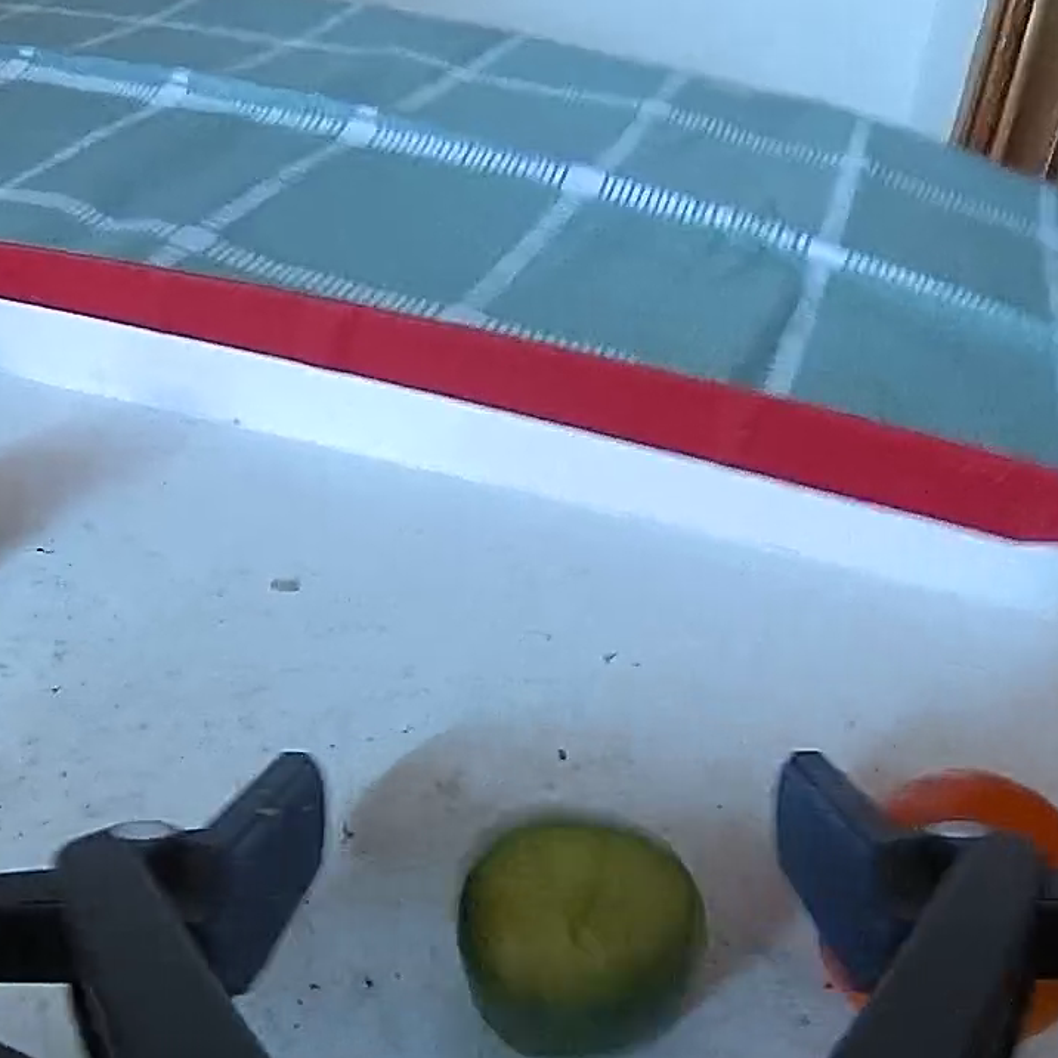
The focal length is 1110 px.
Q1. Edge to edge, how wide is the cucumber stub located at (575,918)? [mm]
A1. Something like 32 millimeters.

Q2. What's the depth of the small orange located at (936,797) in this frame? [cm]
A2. 14 centimeters or so.

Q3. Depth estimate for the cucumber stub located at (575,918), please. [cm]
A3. 13 centimeters.

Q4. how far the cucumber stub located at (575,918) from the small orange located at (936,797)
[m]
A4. About 0.05 meters.

